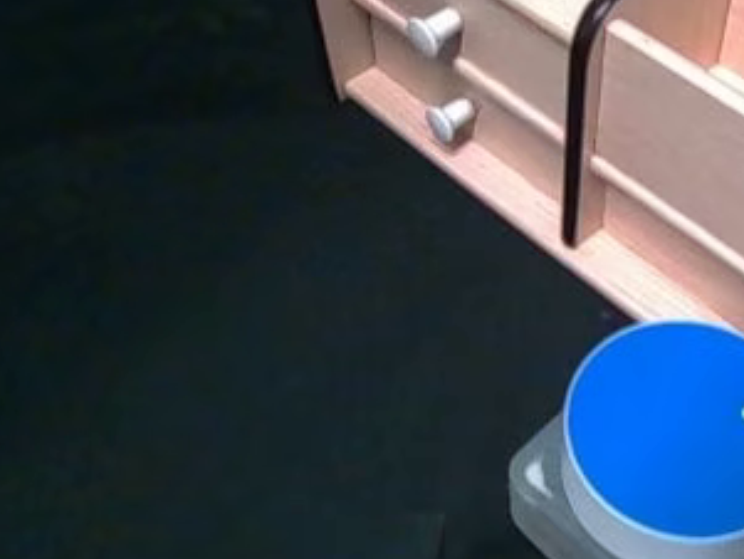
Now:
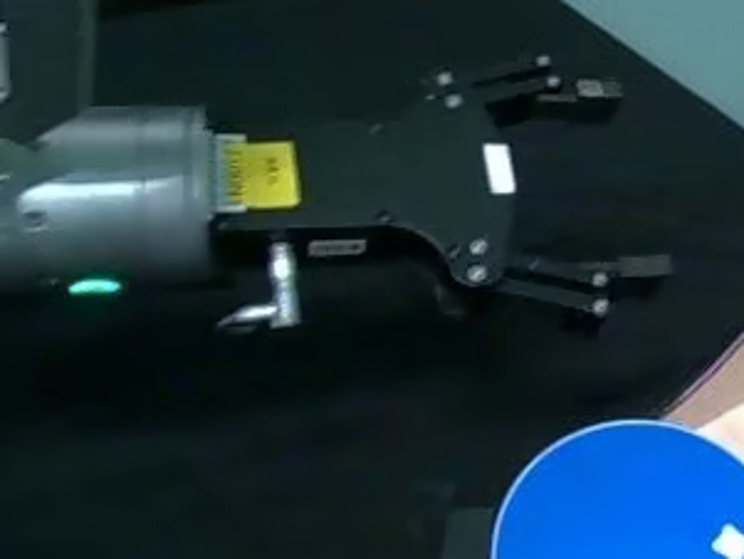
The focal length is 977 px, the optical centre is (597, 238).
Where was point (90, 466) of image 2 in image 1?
out of view
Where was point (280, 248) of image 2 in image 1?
out of view
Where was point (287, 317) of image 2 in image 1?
out of view
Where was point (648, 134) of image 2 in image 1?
out of view
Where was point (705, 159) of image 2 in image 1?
out of view
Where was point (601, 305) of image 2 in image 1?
out of view
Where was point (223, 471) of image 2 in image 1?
out of view
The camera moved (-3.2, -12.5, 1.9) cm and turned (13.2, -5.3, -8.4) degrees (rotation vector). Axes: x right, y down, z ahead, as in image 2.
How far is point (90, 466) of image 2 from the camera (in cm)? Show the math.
Match in image 1: out of view, so can't triangulate
Depth by eye: about 38.3 cm
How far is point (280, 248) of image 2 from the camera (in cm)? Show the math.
Match in image 1: out of view, so can't triangulate
Depth by eye: about 30.5 cm
